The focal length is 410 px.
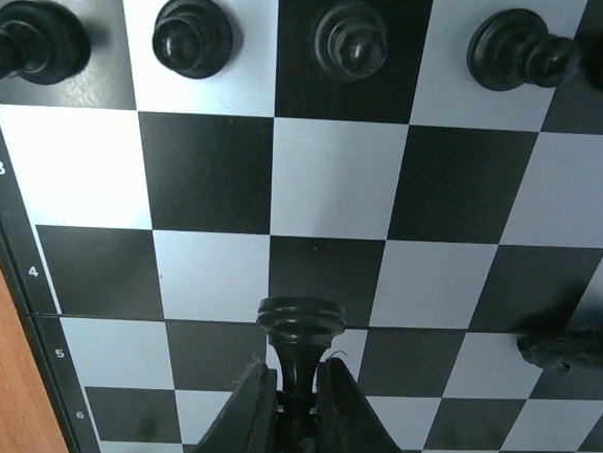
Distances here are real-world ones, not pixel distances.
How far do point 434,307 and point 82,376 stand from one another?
4.68 inches

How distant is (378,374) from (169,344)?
0.231 ft

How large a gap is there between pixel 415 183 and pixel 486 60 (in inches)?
1.25

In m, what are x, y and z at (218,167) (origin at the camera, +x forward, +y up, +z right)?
(0.101, 0.014, -0.020)

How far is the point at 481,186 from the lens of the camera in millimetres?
105

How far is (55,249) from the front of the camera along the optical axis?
111mm

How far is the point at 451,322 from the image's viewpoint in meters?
0.128

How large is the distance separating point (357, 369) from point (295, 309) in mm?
63

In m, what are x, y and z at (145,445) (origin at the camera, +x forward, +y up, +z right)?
(0.156, -0.086, -0.061)

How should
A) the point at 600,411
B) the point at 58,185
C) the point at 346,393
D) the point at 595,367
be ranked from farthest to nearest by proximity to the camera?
the point at 600,411 > the point at 595,367 > the point at 58,185 > the point at 346,393

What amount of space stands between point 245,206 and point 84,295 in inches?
2.27

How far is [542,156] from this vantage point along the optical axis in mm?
102

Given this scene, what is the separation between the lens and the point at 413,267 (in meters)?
0.117

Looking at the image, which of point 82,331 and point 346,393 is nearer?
point 346,393

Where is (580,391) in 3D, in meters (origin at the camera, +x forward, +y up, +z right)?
(0.147, -0.059, 0.100)

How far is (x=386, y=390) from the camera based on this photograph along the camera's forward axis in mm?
143

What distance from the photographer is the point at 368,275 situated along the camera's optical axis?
11.8 cm

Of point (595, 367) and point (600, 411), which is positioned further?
point (600, 411)

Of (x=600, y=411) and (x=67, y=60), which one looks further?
(x=600, y=411)

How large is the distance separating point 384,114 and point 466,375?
0.097 m

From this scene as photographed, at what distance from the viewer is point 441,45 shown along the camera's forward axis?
0.088 meters

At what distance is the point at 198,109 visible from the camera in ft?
0.306

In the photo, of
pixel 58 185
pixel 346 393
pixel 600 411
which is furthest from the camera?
pixel 600 411
